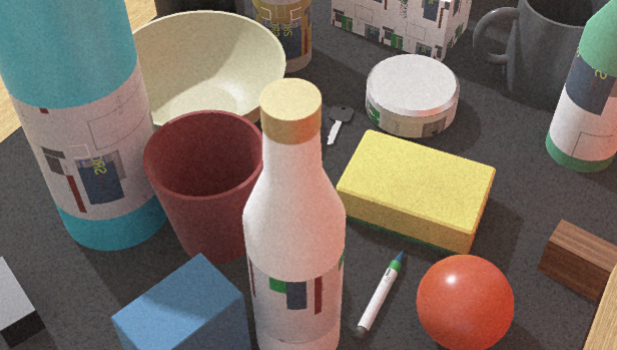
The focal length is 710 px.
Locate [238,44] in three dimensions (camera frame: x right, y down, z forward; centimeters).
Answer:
(-6.7, -12.6, 68.2)

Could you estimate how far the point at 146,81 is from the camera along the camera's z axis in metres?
0.668

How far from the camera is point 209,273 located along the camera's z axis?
44.4 cm

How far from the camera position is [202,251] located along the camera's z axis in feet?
1.770

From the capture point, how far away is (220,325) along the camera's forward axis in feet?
1.429

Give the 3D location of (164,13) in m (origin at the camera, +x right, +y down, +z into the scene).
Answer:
(-0.146, -0.163, 0.716)

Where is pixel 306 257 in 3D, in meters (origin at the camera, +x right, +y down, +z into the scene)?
(-0.001, 0.046, 0.394)

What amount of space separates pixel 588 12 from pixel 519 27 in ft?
0.271

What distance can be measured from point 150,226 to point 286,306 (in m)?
0.180

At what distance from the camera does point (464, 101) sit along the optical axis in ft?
2.218

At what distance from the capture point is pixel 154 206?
22.00 inches

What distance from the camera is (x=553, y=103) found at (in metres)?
0.665

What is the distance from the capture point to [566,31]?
603 mm

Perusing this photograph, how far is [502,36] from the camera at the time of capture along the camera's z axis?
2.433 feet

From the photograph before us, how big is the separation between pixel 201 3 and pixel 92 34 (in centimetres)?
29.0
